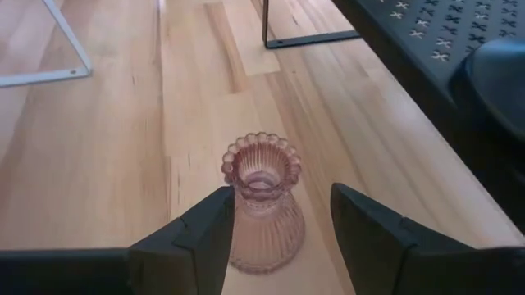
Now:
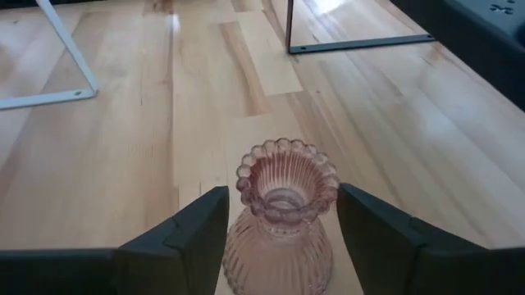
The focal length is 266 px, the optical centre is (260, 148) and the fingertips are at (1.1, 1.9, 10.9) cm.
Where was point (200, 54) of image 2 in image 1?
[187, 35]
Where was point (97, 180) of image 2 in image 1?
[97, 152]
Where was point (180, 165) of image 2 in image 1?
[171, 139]
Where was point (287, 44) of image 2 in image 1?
[264, 39]
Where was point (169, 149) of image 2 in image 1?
[161, 124]
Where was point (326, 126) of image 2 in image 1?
[299, 104]
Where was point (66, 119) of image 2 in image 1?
[63, 96]
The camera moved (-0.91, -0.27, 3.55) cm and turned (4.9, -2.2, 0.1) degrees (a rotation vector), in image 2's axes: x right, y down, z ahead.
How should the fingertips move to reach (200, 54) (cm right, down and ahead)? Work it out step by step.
Match in image 1: (187, 35)
Lens distortion: small
With the camera's turn undone = (187, 35) rotated by (-4.9, 2.2, -0.1) degrees = (200, 62)
Disparity in y = 62 - 54 = 8 px, too small to triangulate
Depth ≈ 32.4 cm
Right of the camera ≈ -7.3 cm
Down from the camera ≈ -11.6 cm
Offset = (right, down, depth) - fingertips = (-7.3, -11.6, 32.4) - (1.1, 1.9, 10.9) = (-8.4, -13.5, 21.5) cm
Is that point where the fingertips would close? no
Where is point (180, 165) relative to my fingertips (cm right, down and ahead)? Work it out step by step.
Match in image 1: (171, 139)
Lens distortion: small
With the camera's turn undone = (171, 139) rotated by (-4.9, 2.2, -0.1) degrees = (182, 162)
Disparity in y = 162 - 165 = -3 px, too small to triangulate
Depth ≈ 21.4 cm
Right of the camera = (x - centre x) × depth / focal length = (180 - 260) × 21.4 / 266 = -6.4 cm
Down from the camera = (y - centre y) × depth / focal length = (165 - 148) × 21.4 / 266 = 1.4 cm
Offset = (right, down, depth) - fingertips = (-6.4, 1.4, 21.4) - (1.1, 1.9, 10.9) = (-7.5, -0.5, 10.5) cm
Is that point where the fingertips would close? no
